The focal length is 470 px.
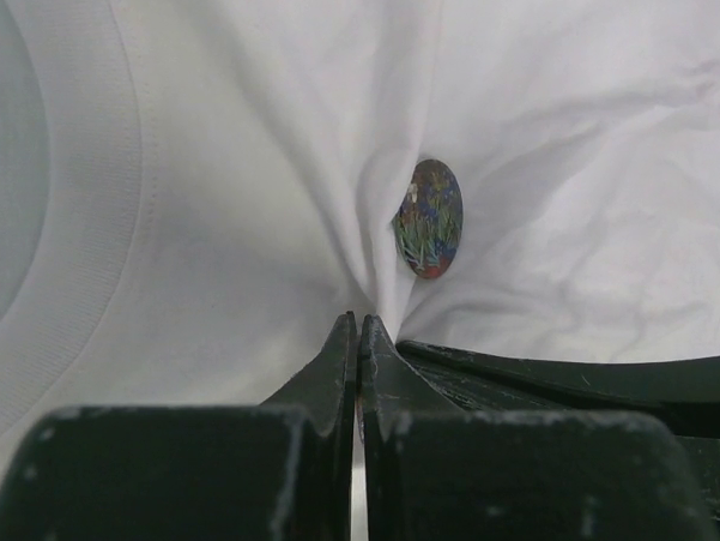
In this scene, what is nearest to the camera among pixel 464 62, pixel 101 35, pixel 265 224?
pixel 101 35

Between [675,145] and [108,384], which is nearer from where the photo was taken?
[108,384]

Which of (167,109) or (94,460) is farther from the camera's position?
(167,109)

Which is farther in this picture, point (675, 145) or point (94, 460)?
point (675, 145)

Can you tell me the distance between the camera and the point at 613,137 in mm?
258

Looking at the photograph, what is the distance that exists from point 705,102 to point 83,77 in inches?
14.94

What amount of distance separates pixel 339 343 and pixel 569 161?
0.590 ft

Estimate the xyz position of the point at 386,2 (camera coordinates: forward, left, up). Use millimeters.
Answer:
(151, -9, 87)

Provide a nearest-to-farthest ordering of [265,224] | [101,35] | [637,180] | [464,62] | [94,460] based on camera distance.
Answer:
[94,460]
[101,35]
[265,224]
[464,62]
[637,180]

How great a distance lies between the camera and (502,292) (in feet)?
0.734

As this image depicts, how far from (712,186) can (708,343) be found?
0.172 m

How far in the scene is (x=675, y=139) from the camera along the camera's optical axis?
305 millimetres

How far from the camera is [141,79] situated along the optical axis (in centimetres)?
11.6

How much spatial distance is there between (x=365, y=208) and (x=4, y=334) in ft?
0.342

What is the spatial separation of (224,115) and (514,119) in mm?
132

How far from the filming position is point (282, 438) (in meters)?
0.034

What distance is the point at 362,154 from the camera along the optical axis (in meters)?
0.157

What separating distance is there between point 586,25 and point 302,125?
16.6 centimetres

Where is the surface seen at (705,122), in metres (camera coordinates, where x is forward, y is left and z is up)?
(0.328, -0.247, 0.105)

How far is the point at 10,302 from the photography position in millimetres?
109

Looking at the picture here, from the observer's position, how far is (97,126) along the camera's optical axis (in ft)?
0.370

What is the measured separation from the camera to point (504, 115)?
20.1 centimetres

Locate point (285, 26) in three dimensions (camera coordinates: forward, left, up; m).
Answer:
(0.134, 0.021, 0.070)
